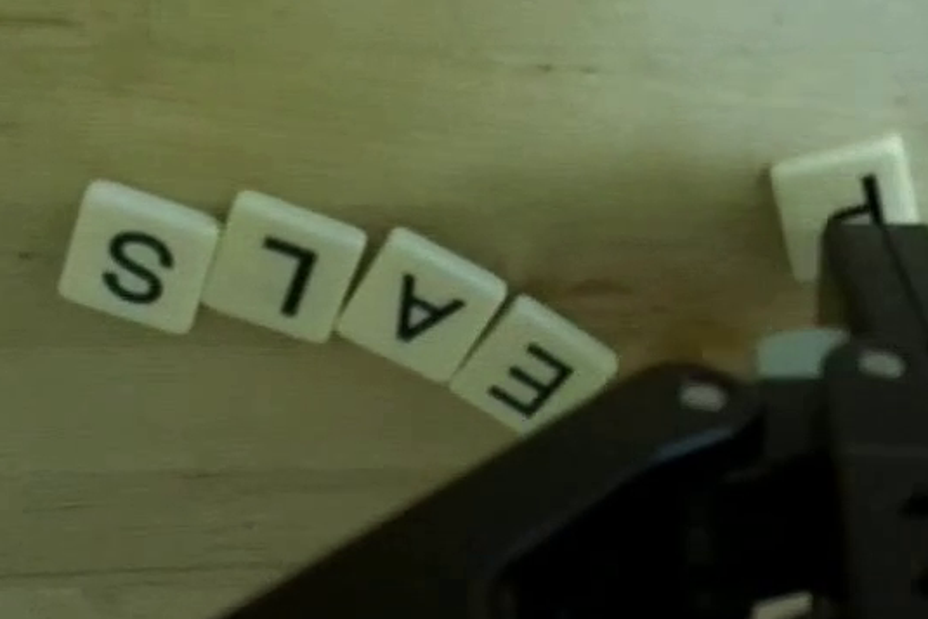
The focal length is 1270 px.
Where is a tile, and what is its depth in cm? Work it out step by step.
Position in the image: (143, 240)
Edge pixels: (71, 236), (205, 277)
Apparent size = sqrt((205 - 71)^2 + (277 - 236)^2) = 140 px
Real size: about 1.9 cm
Distance = focal length * real size / apparent size = 1270 * 1.9 / 140 = 17.2 cm
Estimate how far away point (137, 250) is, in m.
0.18
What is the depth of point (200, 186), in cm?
17.8
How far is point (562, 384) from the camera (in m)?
0.19
